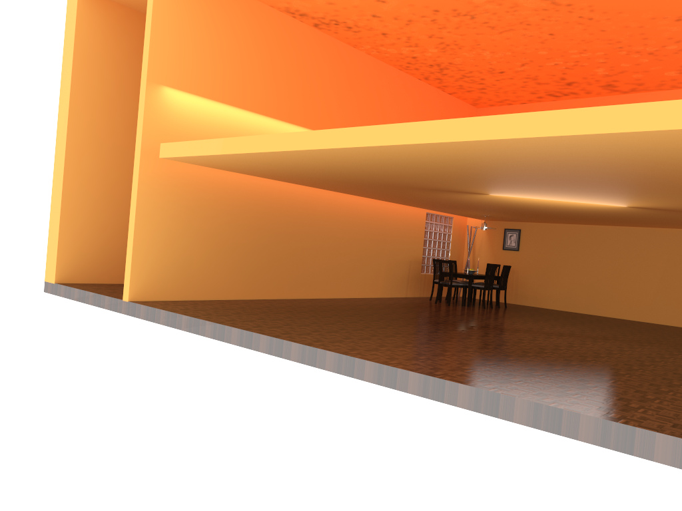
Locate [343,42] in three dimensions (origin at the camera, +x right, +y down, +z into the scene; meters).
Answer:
(0.04, -3.46, 9.61)

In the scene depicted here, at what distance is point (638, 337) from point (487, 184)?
3.43 m

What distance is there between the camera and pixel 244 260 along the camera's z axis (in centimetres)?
840

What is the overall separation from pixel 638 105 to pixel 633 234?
8.26 m

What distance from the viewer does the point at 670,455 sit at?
3.28 metres

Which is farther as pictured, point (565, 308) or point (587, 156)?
point (565, 308)

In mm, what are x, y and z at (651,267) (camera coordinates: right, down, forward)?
(5591, 222, 10651)

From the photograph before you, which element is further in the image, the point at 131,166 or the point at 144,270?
the point at 131,166

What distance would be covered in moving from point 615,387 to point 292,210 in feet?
18.4

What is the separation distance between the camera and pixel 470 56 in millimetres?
9725

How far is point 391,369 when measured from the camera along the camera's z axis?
14.9ft

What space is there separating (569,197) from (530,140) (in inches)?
135

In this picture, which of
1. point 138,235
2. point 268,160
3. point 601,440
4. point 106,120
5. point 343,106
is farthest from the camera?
point 343,106

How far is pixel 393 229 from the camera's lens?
11.0 m

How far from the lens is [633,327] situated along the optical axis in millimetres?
9433

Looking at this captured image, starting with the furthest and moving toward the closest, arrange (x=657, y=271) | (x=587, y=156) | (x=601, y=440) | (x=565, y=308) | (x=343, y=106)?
(x=565, y=308), (x=657, y=271), (x=343, y=106), (x=587, y=156), (x=601, y=440)

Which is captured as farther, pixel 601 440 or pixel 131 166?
pixel 131 166

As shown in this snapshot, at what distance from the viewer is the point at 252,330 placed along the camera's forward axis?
18.8 ft

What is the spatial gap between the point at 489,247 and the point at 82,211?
26.6 ft

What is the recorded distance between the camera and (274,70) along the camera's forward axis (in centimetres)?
855

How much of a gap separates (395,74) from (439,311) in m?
4.46

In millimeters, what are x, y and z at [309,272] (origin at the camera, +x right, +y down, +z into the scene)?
(-505, 271, 9421)

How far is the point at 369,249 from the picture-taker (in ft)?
34.6
